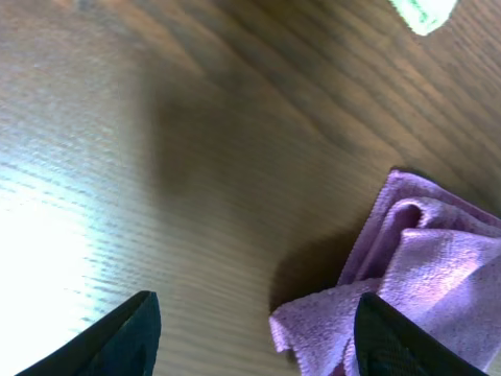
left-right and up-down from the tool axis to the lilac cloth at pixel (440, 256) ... 103 mm to the right; 43 mm down
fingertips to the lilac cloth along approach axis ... 80 mm
